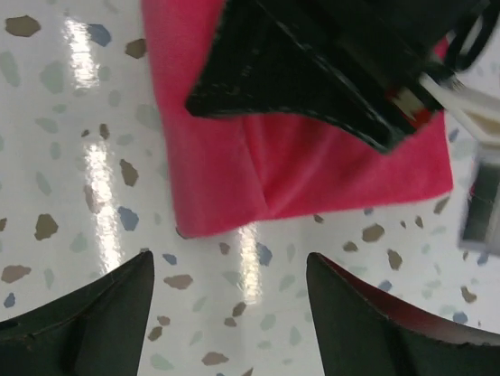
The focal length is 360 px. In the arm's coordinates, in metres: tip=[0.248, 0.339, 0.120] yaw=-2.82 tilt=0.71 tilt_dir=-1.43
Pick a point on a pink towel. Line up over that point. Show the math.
Pink towel: at (242, 170)
Spot straight below the gripper: (213, 229)
Error right in the image ≈ 0.019 m
Error up in the image ≈ 0.034 m
Image right, in the arm's axes = (cos(yaw), sin(yaw)) = (cos(-2.82), sin(-2.82)) = (-0.949, -0.316)
Image up, in the arm's axes = (-sin(yaw), cos(yaw)) = (0.316, -0.949)
Move = error right × image right + error up × image up = 0.019 × (-0.949, -0.316) + 0.034 × (0.316, -0.949) = (-0.007, -0.038) m
Goal = tip + move = (0.248, 0.339) + (-0.007, -0.038) = (0.241, 0.301) m
Length of the move = √((-0.007)² + (-0.038)²) = 0.039 m
Lined up already (within 0.02 m)? 0.039 ≥ 0.02, so no
